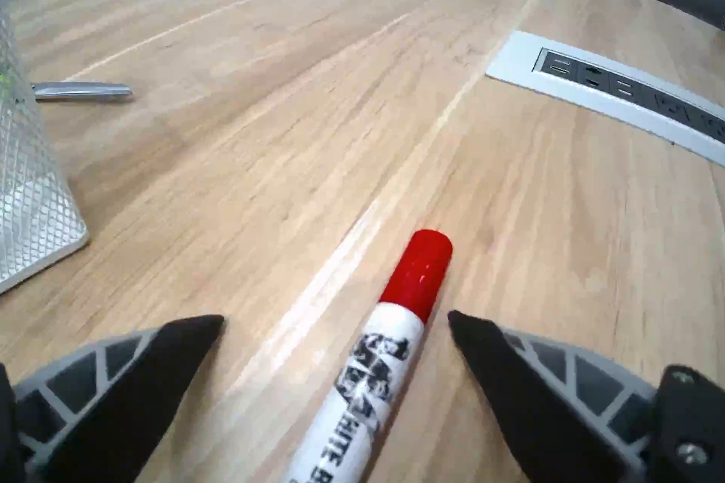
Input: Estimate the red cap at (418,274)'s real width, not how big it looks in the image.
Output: around 0.016 m
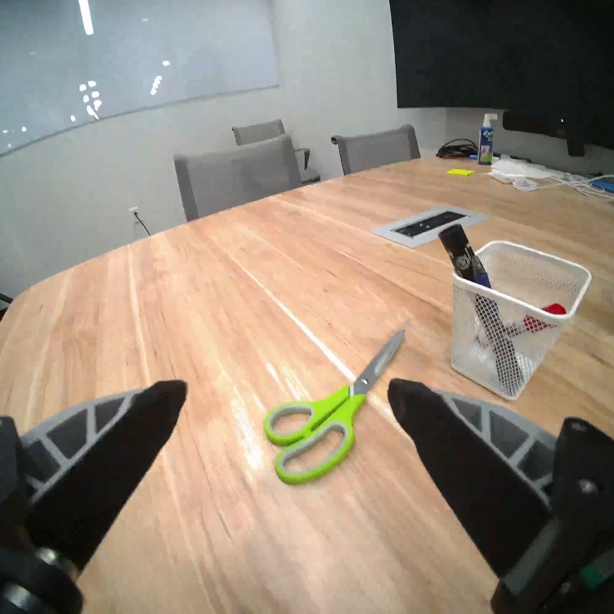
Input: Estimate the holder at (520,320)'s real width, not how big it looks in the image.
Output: around 0.089 m
